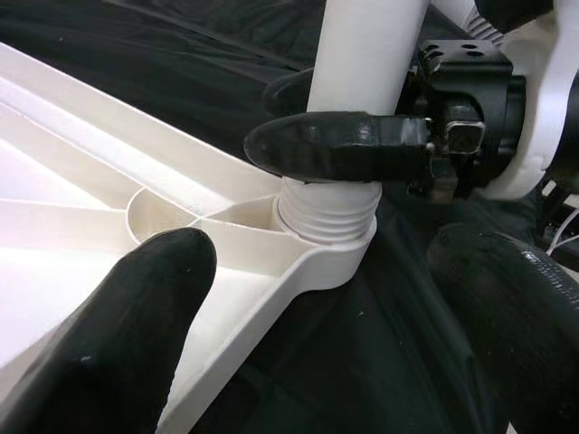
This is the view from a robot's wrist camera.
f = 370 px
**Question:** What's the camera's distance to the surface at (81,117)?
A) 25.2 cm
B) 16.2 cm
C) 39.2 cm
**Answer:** A)

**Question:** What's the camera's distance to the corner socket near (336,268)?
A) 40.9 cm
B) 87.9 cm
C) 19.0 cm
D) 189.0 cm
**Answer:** C)

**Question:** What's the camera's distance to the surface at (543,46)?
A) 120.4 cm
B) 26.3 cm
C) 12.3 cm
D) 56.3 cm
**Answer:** C)

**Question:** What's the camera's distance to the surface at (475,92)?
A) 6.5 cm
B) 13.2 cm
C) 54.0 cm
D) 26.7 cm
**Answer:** B)

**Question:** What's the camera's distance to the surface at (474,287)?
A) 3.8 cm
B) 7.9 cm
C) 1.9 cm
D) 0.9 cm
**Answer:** B)

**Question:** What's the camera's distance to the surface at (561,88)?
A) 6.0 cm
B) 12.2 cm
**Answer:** B)

